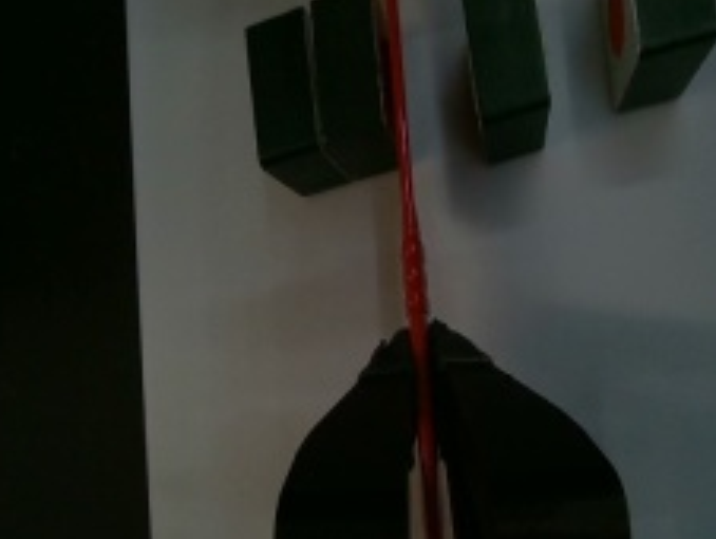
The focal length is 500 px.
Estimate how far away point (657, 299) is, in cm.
16.9
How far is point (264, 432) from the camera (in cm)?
20.2
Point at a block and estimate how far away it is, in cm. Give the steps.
Pixel: (508, 58)
Opposite edges: (469, 61), (544, 50)
Span in pixels = sqrt((544 - 469)**2 + (61 - 50)**2) = 76 px
True span ~ 2.2 cm
Depth = focal length * true span / span in pixels = 500 * 2.2 / 76 = 14.5 cm
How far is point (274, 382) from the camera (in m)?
0.202
